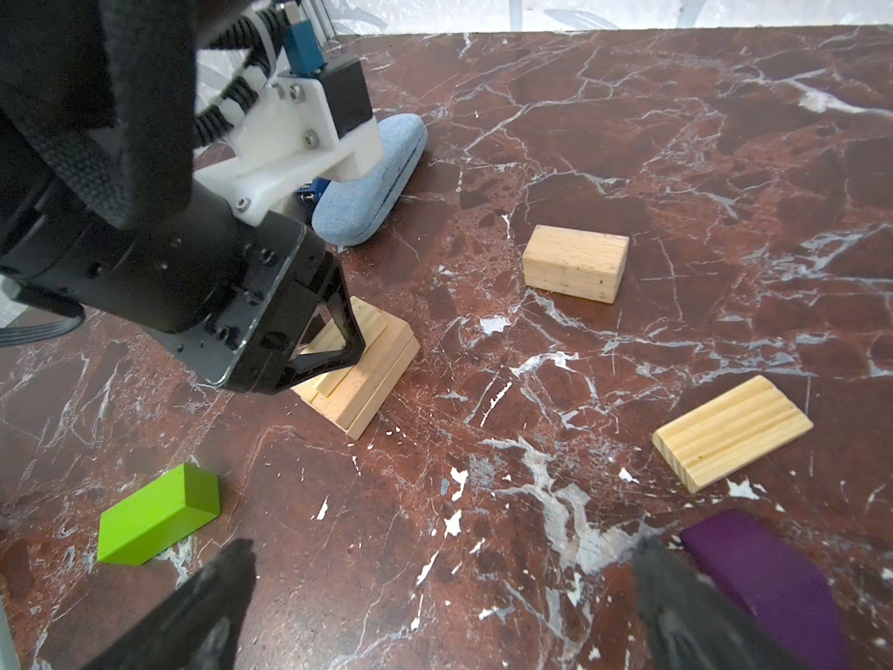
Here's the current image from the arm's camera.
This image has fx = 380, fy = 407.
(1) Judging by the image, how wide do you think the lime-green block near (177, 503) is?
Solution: Looks like 40mm.
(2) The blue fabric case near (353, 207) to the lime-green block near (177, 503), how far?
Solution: Somewhere around 237mm.
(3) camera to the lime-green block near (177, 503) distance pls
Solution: Roughly 232mm from the viewpoint.
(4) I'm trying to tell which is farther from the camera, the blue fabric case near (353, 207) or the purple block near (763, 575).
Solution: The blue fabric case is deeper.
